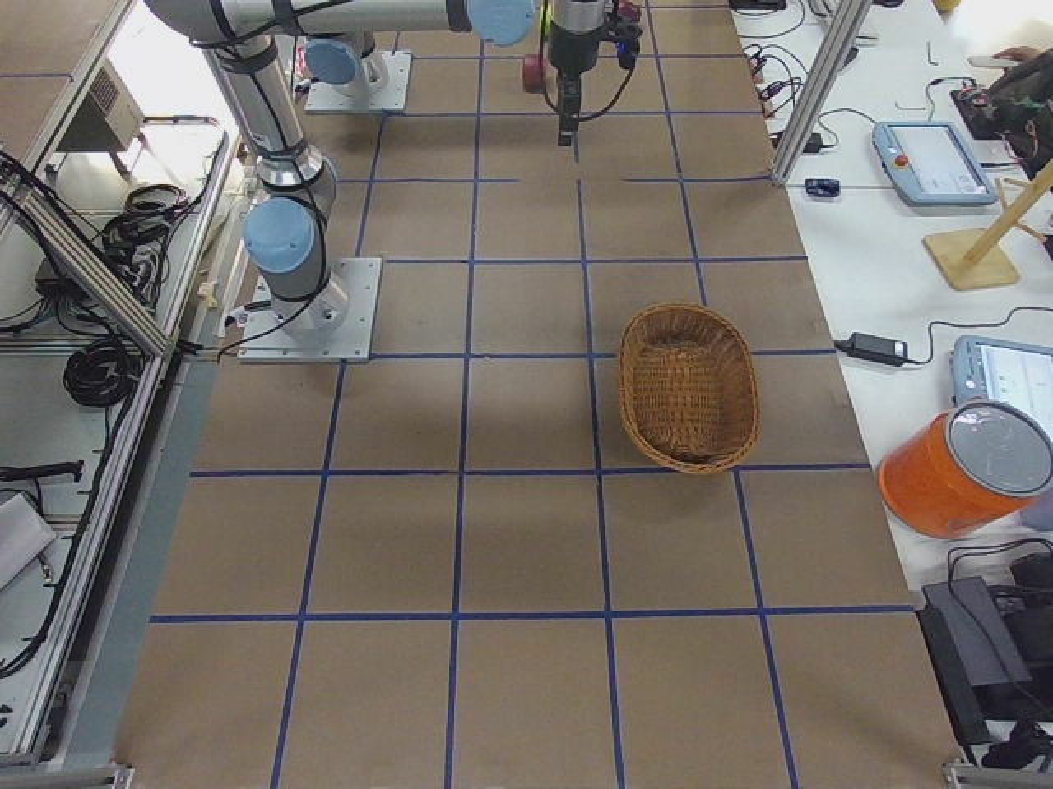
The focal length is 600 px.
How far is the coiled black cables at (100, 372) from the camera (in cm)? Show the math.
Real span ≈ 21.4 cm
Edge pixels: (84, 403), (116, 340)
Apparent span = sqrt((116 - 84)^2 + (403 - 340)^2) = 71 px
Distance = focal length * real span / apparent span = 600 * 21.4 / 71 = 180.8 cm
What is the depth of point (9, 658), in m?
1.52
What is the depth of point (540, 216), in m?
1.37
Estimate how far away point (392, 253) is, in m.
1.31
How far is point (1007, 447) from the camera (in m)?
0.94
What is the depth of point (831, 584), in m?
0.96
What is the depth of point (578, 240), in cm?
133.0
